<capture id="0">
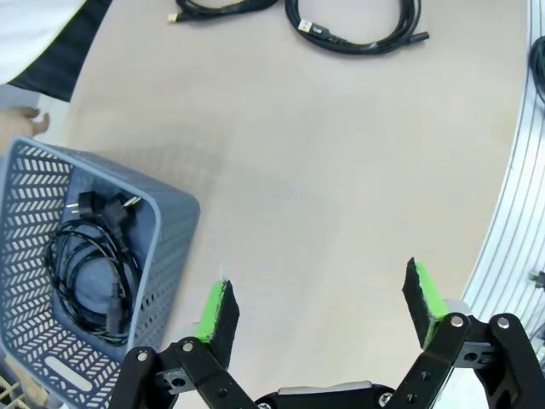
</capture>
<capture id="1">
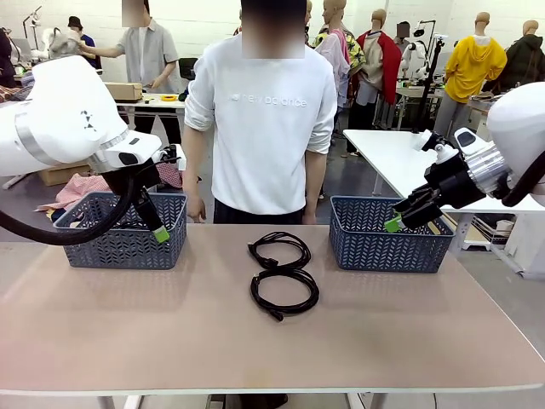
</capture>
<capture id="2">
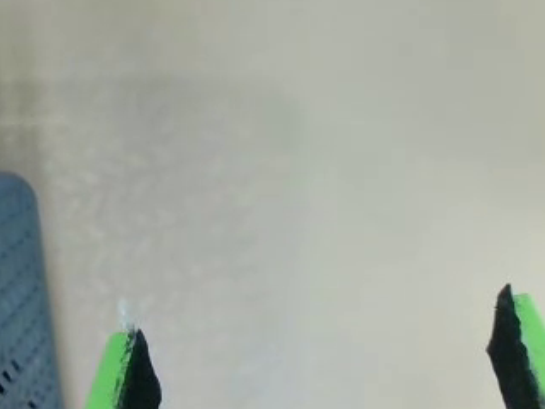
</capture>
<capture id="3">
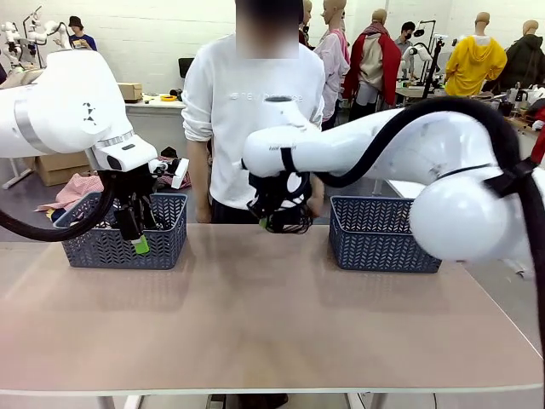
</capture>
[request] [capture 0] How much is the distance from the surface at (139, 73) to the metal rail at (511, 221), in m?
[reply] 0.68
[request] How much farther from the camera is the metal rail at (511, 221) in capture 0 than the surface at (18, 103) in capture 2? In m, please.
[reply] 0.14
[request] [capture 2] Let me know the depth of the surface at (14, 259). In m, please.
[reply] 0.32
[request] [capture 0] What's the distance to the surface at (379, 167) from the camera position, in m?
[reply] 0.33
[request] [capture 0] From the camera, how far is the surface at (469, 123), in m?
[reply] 0.32
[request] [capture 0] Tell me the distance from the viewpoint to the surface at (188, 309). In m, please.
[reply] 0.37
